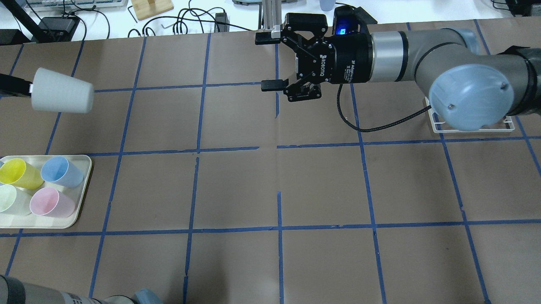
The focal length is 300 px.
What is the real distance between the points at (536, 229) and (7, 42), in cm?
185.5
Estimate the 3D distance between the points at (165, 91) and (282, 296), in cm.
72.8
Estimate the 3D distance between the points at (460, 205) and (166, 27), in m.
1.232
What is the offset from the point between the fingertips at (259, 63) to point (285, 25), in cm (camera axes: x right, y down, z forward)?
3.9, -3.4, -6.7
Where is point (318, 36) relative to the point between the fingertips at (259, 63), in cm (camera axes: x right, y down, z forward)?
8.9, -2.6, -4.6
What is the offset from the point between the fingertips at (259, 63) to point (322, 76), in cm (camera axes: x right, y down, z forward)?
10.3, 1.9, 0.5
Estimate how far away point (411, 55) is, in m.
0.426
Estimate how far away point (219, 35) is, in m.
1.089
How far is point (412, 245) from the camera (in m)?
0.748
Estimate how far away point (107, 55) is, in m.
1.082
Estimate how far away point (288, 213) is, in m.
0.800
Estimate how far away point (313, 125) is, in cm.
90.8
